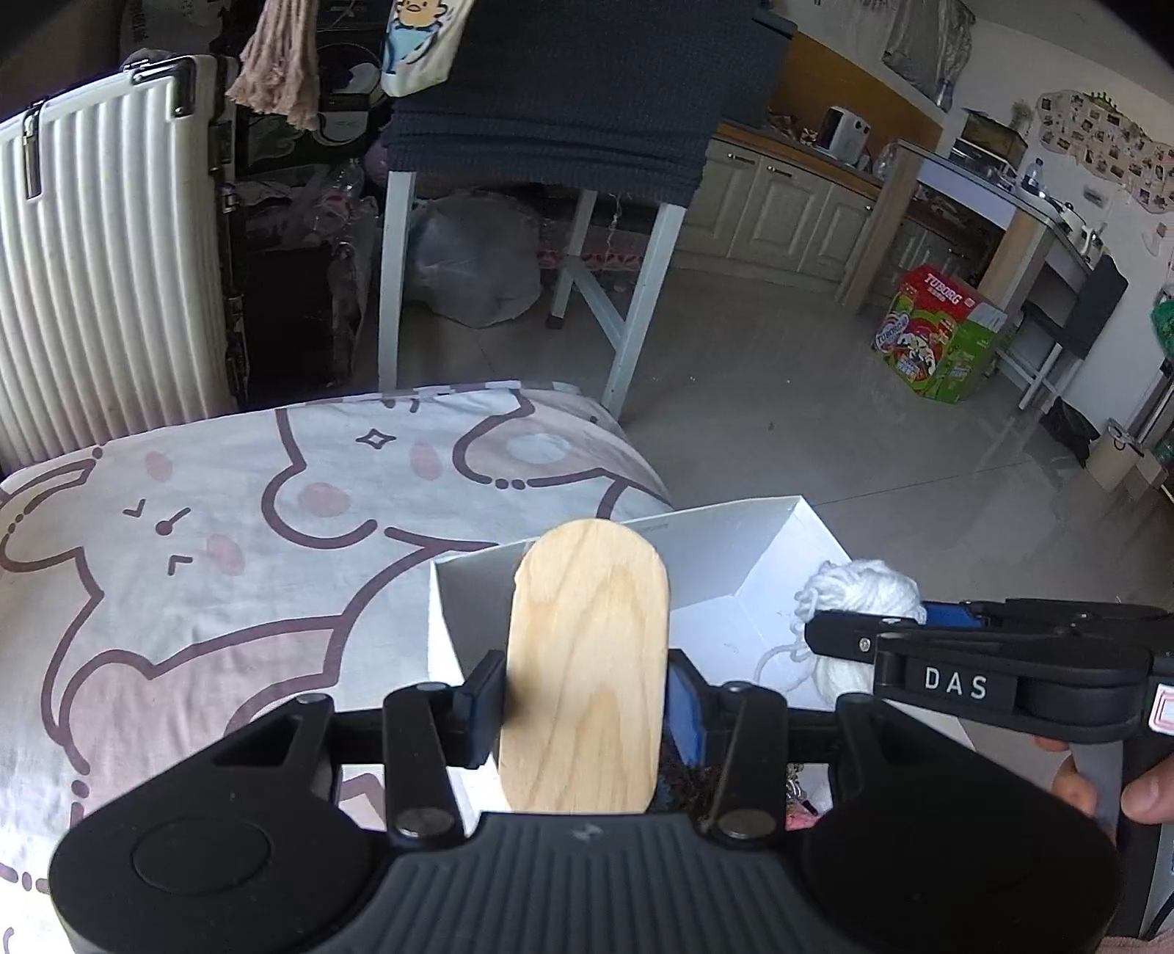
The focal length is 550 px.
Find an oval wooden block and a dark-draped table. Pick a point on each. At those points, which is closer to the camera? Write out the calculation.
Oval wooden block: at (587, 663), depth ≈ 13.8 cm
Dark-draped table: at (580, 94), depth ≈ 44.3 cm
Depths: 13.8 < 44.3
Closer to the camera: oval wooden block
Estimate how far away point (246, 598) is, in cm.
34.6
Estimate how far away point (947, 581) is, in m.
0.83
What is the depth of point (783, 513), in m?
0.38
